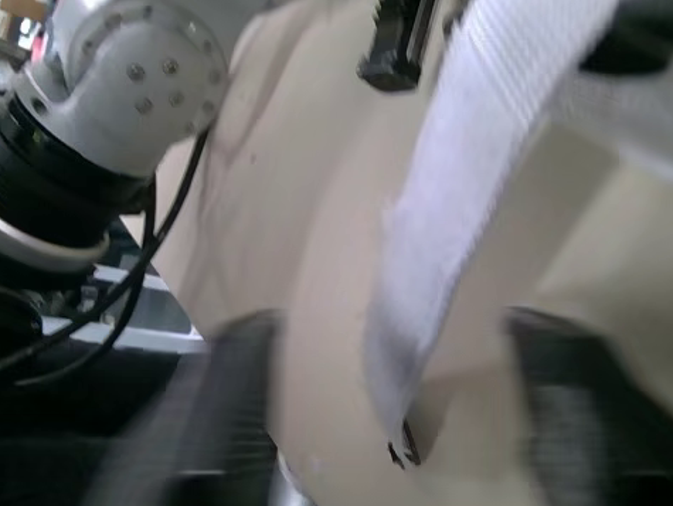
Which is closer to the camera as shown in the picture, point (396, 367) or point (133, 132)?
point (396, 367)

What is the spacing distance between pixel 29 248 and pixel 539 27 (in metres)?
0.22

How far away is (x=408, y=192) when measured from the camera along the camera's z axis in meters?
0.10

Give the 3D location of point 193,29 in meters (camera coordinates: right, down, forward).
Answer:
(-0.049, -0.076, 0.191)

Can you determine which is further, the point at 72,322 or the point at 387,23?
the point at 72,322

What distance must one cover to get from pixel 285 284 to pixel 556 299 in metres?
0.10

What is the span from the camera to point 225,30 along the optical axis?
199 millimetres

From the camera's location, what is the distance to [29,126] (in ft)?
0.67

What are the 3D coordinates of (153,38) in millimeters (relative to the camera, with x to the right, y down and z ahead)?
(-61, -71, 187)

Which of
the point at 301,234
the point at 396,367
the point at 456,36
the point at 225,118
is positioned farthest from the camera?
the point at 225,118

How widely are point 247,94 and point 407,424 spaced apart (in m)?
0.16

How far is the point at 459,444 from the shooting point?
111 millimetres

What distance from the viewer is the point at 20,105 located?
0.20m

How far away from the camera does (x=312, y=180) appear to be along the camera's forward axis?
18.1 cm

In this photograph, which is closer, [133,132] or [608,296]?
[608,296]

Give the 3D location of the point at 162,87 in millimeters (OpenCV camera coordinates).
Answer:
(-62, -59, 199)

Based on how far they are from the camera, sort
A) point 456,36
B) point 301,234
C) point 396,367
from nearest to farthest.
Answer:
point 456,36 < point 396,367 < point 301,234

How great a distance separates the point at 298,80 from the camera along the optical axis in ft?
0.66

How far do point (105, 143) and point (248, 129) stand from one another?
0.05 m

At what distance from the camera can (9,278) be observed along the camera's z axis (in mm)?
236

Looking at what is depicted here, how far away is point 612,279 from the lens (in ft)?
0.31

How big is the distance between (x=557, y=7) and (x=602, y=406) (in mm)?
53

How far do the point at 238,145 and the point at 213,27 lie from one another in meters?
0.05
